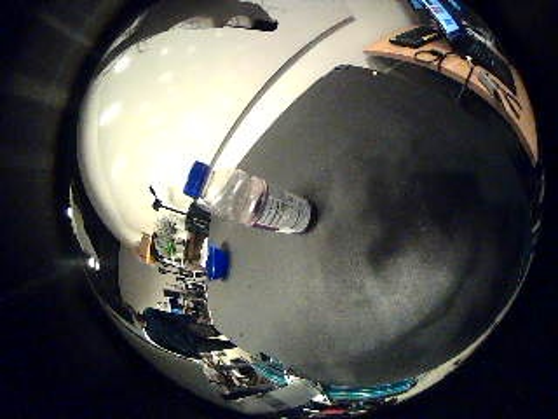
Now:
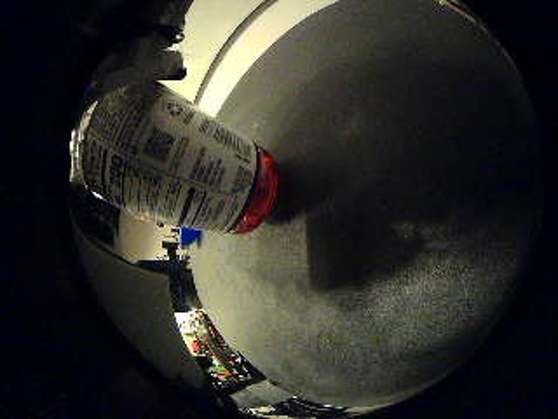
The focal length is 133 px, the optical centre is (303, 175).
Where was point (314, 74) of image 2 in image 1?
[294, 177]
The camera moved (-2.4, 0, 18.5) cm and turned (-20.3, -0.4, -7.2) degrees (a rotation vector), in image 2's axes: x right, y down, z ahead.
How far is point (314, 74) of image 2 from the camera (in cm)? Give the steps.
Match in image 1: (294, 177)
Lens distortion: too large to triangulate
Estimated depth ≈ 12.2 cm
